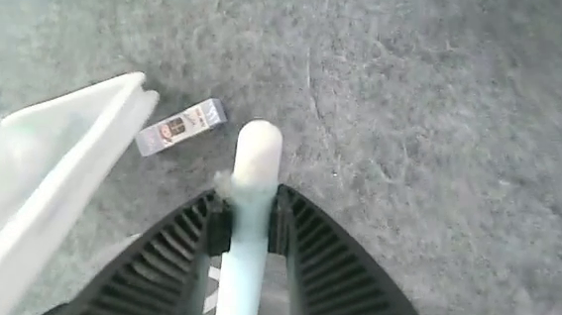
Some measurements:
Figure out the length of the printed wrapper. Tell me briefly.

Looks like 0.065 m.

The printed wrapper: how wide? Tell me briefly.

That'd be about 0.018 m.

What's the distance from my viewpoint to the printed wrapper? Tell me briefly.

It's 0.293 m away.

